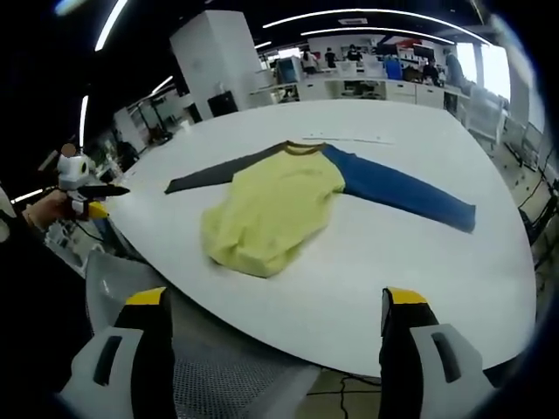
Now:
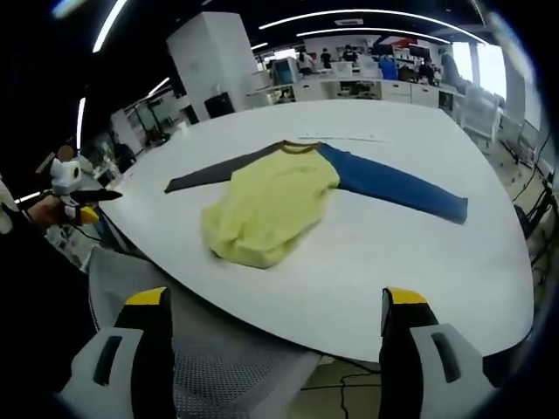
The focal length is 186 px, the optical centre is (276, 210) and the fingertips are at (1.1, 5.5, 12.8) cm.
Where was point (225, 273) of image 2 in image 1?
[225, 281]
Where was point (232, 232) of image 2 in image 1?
[233, 238]
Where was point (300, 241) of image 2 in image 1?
[302, 250]
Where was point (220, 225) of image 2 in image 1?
[219, 231]
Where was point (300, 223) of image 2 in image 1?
[304, 231]
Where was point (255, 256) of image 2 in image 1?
[256, 265]
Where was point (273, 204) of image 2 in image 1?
[276, 209]
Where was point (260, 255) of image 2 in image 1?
[261, 264]
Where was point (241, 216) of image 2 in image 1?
[243, 220]
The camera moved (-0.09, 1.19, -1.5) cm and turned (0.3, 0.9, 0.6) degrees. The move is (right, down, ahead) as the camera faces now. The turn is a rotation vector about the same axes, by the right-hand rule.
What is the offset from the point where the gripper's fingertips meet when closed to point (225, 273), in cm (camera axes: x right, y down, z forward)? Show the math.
Same point in image 1: (225, 281)
Lens distortion: too large to triangulate
Depth by eye ≈ 30.4 cm
Right of the camera ≈ -8.8 cm
Down from the camera ≈ 11.1 cm
From the fingertips = (right, down, depth) - fingertips = (-8.8, 11.1, 30.4) - (1.1, 5.5, 12.8) = (-9.9, 5.6, 17.6) cm
Would the fingertips close on that exact spot? no
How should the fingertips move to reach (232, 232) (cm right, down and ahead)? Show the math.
Same point in image 1: (233, 238)
Lens distortion: small
Without the rotation = (233, 238) rotated by (-0.3, -0.9, -0.6) degrees = (230, 240)
Parallax in y = 240 - 232 = 8 px, too small to triangulate
Depth by eye ≈ 33.5 cm
Right of the camera ≈ -8.0 cm
Down from the camera ≈ 4.1 cm
From the fingertips = (right, down, depth) - fingertips = (-8.0, 4.1, 33.5) - (1.1, 5.5, 12.8) = (-9.1, -1.4, 20.7) cm
Would the fingertips close on that exact spot? no
